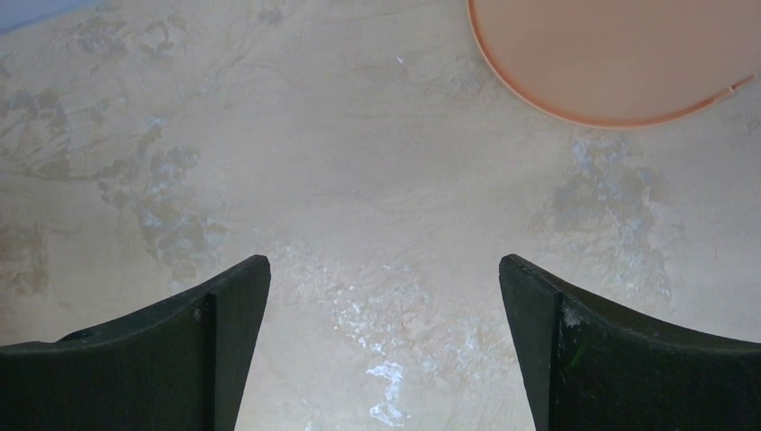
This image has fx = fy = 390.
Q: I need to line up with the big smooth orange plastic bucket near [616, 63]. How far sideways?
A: Estimate: 18.8 cm right.
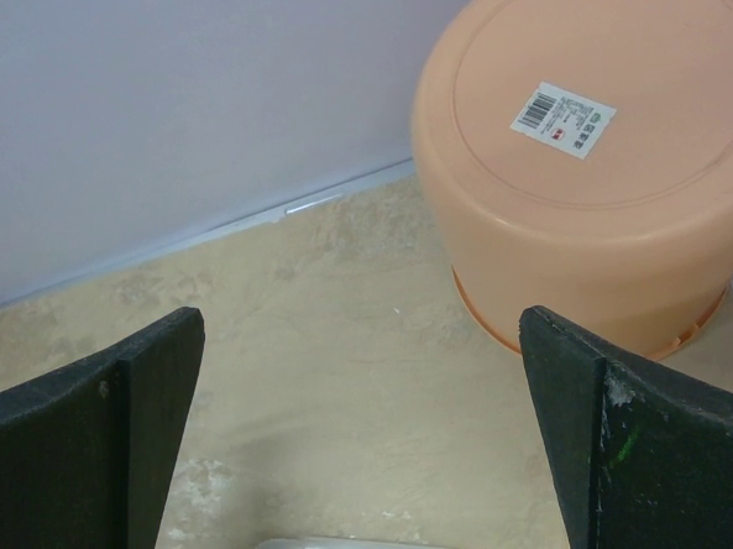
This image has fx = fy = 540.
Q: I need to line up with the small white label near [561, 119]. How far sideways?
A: Estimate: 10.2 cm right.
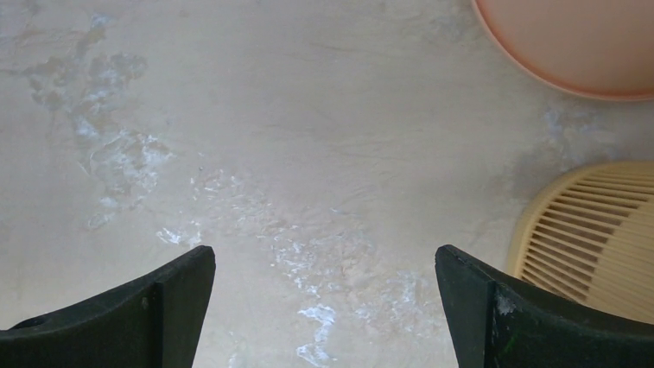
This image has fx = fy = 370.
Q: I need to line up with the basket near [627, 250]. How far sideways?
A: Estimate: 17.4 cm right.
